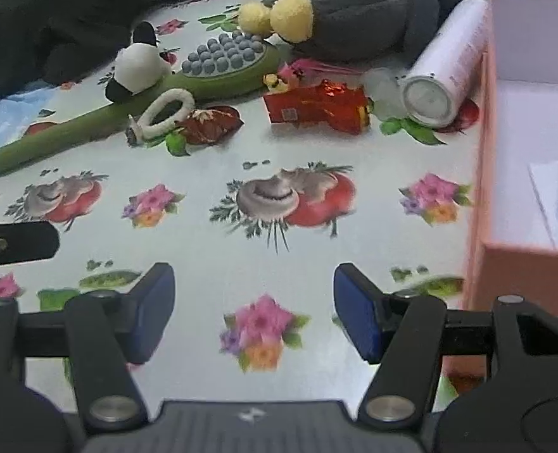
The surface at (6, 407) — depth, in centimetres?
5.4 cm
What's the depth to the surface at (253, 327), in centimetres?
32.2 cm
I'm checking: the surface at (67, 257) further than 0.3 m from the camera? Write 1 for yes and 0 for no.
1
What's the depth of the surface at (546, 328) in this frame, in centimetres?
7.7 cm
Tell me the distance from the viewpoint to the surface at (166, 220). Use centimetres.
41.4 cm
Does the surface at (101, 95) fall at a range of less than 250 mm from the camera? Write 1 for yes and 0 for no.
0
